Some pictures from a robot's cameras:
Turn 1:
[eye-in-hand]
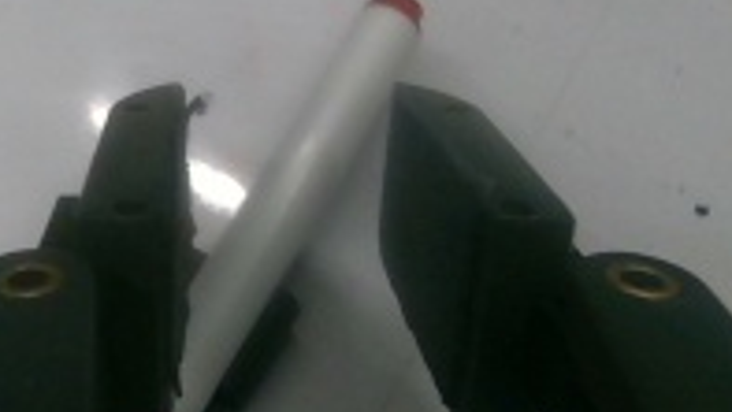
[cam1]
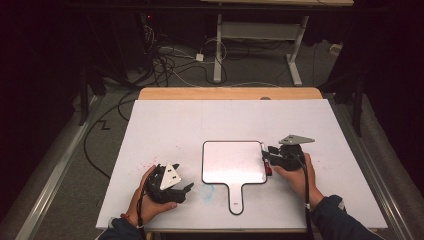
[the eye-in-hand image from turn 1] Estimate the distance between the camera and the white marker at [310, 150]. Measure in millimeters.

118 mm.

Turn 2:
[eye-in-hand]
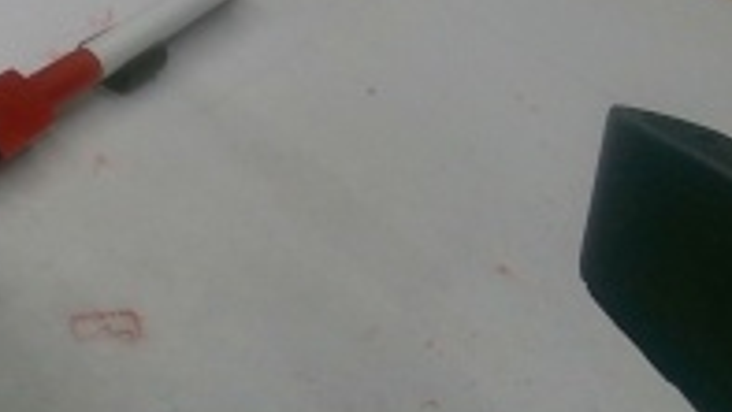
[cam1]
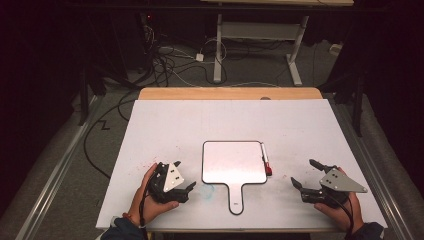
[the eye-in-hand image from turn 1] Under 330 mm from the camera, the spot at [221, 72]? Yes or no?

Yes.

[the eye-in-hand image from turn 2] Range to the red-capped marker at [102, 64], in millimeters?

189 mm.

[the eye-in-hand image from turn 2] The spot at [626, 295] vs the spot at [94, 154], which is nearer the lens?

The spot at [626, 295].

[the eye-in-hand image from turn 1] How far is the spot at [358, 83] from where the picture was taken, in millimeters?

123 mm.

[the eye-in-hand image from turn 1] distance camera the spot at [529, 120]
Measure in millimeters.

142 mm.

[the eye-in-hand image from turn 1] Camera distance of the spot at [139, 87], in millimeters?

136 mm.

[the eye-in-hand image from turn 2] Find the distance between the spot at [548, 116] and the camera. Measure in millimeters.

275 mm.

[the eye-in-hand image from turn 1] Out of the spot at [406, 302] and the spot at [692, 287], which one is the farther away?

The spot at [406, 302].

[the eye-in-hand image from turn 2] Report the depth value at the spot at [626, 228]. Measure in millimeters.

100 mm.

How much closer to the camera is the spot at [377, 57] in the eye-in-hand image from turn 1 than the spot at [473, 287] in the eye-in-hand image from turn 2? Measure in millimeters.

79 mm.

